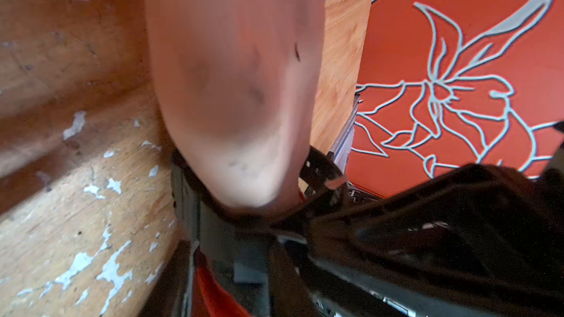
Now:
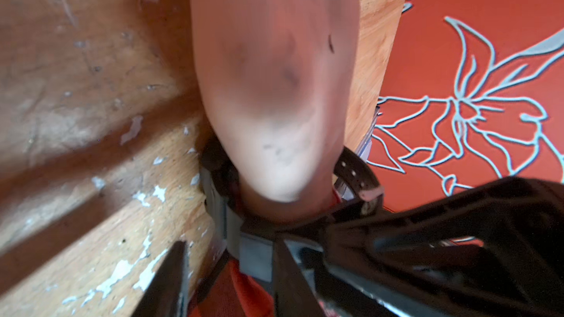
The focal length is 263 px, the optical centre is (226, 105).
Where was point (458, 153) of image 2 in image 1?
[436, 133]
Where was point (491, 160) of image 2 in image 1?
[466, 137]
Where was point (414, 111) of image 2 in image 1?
[392, 96]
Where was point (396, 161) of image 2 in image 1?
[379, 145]
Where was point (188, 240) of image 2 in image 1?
[154, 231]
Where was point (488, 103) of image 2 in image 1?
[460, 83]
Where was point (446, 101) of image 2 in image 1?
[421, 84]
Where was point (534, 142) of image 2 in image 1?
[504, 117]
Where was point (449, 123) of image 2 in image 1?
[425, 105]
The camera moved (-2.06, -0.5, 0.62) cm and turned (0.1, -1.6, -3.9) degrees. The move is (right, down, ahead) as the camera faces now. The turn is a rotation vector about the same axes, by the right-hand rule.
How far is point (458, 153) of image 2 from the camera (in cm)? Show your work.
In image 1: (436, 133)
Lens distortion: small
Without the rotation = (436, 133) rotated by (-0.1, 1.6, 3.9) degrees = (446, 149)
Shift in x = 446 - 458 = -12 px
Pixels from centre = 446 - 226 = 220 px
Depth = (focal length · move right - pixels from centre · move ahead) / shift = (263 · (-2.06) - 220 · 0.62) / (-12) = (-541.78 - 136.4) / (-12) = -678.18 / (-12) = 56.5 cm
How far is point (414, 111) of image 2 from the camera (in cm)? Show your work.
In image 1: (392, 96)
Lens distortion: small
Without the rotation = (392, 96) rotated by (-0.1, 1.6, 3.9) degrees = (403, 108)
Shift in x = 403 - 414 = -11 px
Pixels from centre = 403 - 226 = 177 px
Depth = (focal length · move right - pixels from centre · move ahead) / shift = (263 · (-2.06) - 177 · 0.62) / (-11) = (-541.78 - 109.74) / (-11) = -651.52 / (-11) = 59.2 cm
